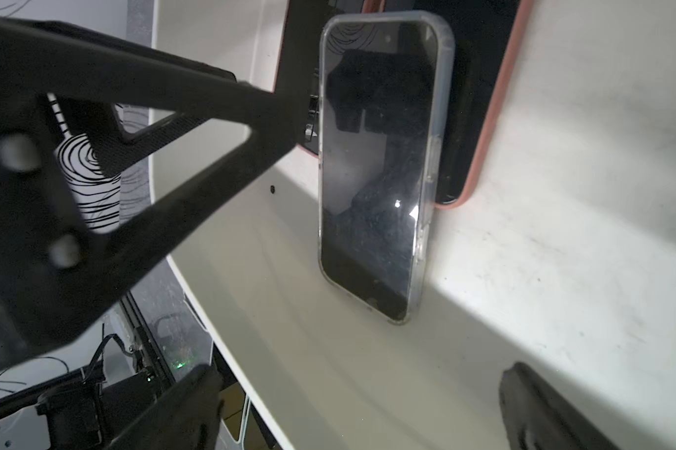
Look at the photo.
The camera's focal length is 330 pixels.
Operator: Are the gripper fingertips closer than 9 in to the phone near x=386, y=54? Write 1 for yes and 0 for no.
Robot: 1
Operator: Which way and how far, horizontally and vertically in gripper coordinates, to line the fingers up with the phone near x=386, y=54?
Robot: 0.4 in right, 2.8 in up
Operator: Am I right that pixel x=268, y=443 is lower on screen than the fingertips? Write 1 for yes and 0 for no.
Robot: 1
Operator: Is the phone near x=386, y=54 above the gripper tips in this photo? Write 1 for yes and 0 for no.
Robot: 1
